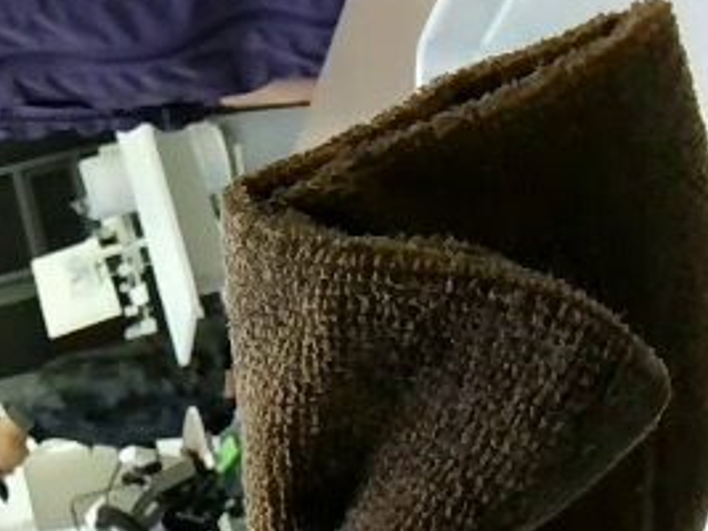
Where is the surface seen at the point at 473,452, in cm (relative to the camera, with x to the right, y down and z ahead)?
(1.4, 2.1, 10.9)

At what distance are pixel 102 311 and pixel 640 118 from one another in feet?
16.473

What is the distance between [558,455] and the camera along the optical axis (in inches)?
4.30

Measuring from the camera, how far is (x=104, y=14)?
600 millimetres

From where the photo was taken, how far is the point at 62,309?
16.133 feet

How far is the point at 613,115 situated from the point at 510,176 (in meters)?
0.016

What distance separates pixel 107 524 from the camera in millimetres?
987

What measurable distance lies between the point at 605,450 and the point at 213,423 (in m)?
2.384

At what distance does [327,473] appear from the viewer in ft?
0.379

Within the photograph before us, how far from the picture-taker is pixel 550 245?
0.121 meters

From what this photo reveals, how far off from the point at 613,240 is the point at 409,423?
3.7 cm

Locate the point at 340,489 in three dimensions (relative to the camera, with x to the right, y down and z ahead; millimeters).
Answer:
(-1, 27, 116)

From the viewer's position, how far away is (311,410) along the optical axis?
0.369ft

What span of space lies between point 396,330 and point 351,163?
0.020 metres

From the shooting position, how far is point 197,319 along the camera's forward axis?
201.2 cm

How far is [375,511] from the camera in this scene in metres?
0.113

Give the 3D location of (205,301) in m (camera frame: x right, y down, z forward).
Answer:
(-0.300, 0.072, 1.949)

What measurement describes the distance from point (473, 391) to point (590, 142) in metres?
0.034
